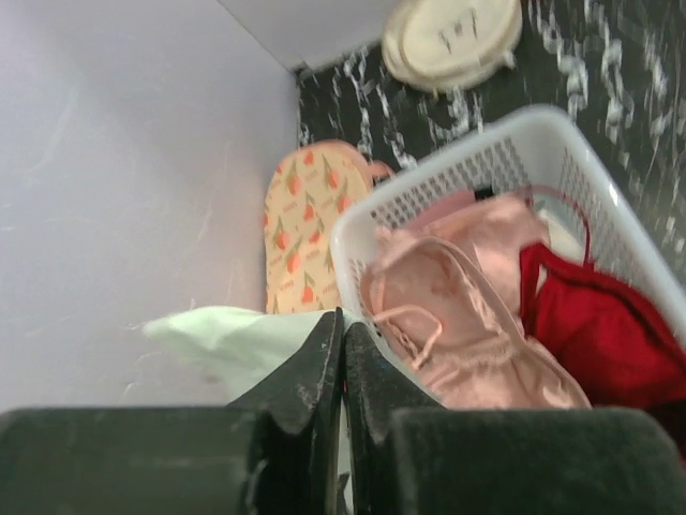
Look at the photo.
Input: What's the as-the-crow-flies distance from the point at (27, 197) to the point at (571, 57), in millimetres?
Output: 593 millimeters
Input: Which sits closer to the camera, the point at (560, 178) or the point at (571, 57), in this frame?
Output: The point at (560, 178)
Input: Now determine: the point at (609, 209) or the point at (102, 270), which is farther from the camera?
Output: The point at (102, 270)
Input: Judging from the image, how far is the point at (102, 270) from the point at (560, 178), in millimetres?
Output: 459 millimeters
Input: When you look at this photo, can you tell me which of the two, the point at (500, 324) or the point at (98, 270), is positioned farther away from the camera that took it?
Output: The point at (98, 270)
